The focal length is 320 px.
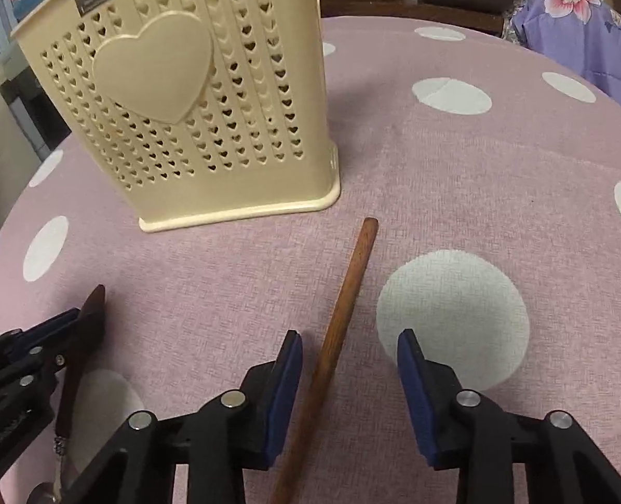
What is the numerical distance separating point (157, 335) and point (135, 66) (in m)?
0.125

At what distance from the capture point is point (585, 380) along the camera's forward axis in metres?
0.094

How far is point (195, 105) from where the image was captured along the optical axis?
0.393 feet

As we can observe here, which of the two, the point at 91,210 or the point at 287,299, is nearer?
the point at 287,299

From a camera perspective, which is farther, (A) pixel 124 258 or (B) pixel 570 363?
(A) pixel 124 258

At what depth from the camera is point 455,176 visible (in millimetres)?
173

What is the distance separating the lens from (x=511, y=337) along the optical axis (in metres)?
0.115

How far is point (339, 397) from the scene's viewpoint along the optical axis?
11.7 cm

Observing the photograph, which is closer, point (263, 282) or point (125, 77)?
point (125, 77)

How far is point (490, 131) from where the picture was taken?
0.641 ft

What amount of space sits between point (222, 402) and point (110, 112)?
132 millimetres

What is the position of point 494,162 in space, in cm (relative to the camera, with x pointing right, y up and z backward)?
(11.7, 5.9, -17.6)

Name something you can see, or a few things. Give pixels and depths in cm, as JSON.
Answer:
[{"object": "long brown chopstick", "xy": [334, 338], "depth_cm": 12.9}]

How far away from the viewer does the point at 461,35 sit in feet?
1.074

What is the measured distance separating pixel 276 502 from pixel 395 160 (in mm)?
192

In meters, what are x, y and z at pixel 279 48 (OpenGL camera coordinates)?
(-0.014, 0.074, -0.100)

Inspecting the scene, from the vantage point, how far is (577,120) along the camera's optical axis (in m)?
0.196

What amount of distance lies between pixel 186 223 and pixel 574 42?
0.707 m
